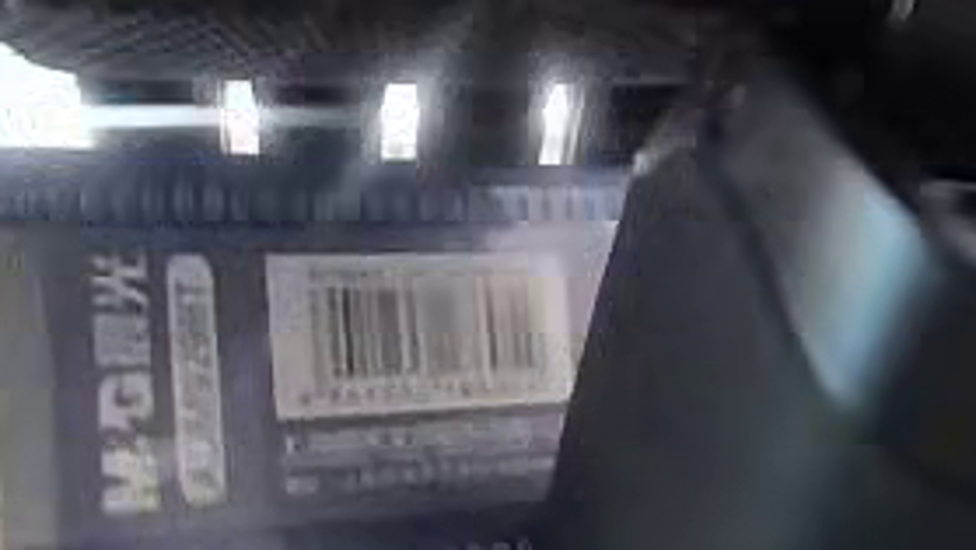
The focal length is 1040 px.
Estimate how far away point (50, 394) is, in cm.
7.9
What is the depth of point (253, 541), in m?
0.081
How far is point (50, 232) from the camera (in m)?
0.080
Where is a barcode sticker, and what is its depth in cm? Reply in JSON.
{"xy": [411, 345], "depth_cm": 8.6}
